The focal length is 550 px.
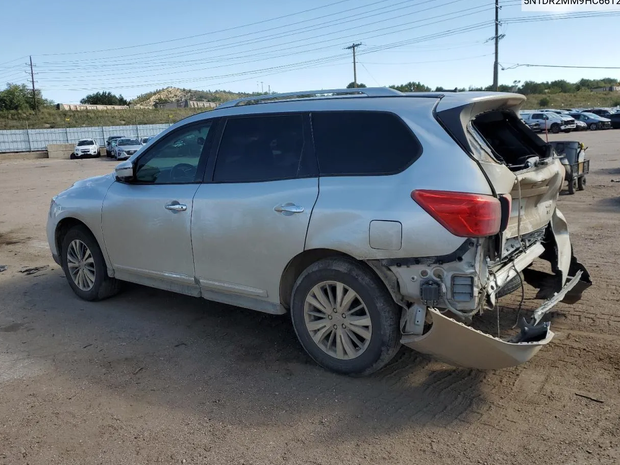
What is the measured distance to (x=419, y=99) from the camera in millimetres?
3766

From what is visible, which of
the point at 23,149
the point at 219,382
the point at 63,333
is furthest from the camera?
the point at 23,149

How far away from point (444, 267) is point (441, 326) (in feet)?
1.17

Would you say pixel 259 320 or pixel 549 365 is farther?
pixel 259 320

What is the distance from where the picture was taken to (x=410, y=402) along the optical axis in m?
3.55

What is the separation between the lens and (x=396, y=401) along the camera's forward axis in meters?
3.56

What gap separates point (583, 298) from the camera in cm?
528

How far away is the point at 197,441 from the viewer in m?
3.24

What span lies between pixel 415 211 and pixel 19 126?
213 feet

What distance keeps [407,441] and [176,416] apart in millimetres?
1467

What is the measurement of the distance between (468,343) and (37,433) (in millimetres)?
2695

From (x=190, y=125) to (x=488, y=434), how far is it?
3.41m

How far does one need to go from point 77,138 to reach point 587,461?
55921 millimetres

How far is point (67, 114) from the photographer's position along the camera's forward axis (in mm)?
68368

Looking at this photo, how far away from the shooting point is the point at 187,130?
487cm

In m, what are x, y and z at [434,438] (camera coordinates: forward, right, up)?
(3.16, 0.72, -1.19)

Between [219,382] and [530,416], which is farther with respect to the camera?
[219,382]

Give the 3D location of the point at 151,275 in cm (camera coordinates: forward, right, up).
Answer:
(504, -146, -40)

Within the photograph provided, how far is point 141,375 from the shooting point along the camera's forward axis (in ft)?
13.5

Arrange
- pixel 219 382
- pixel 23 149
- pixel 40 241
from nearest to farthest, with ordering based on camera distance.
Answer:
pixel 219 382 → pixel 40 241 → pixel 23 149

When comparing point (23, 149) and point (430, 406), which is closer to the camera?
point (430, 406)

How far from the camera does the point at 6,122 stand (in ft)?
200

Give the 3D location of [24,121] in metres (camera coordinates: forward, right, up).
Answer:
(62.36, -32.45, 12.58)
